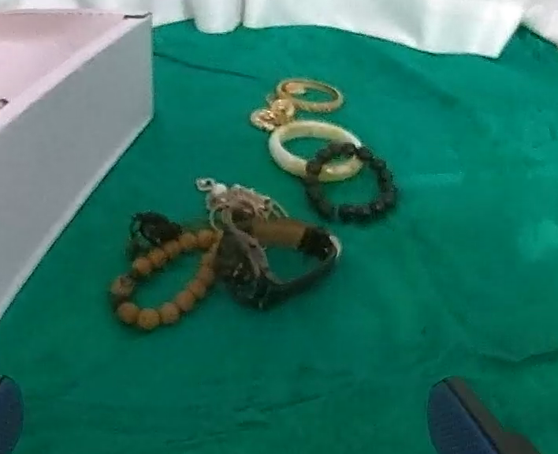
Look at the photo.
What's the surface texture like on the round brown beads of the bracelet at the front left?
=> Rough and bumpy
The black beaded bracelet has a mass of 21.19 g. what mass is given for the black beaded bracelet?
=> 21.19 g
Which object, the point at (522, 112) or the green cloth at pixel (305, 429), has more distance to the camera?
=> The point at (522, 112)
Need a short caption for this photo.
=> Assorted bracelets and bangles on a table
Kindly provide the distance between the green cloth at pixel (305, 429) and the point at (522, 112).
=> 47.3 centimeters
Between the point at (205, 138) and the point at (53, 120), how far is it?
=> 15.9 centimeters
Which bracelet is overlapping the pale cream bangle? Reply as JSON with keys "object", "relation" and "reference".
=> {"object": "black beaded bracelet", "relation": "overlapping", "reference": "pale cream bangle"}
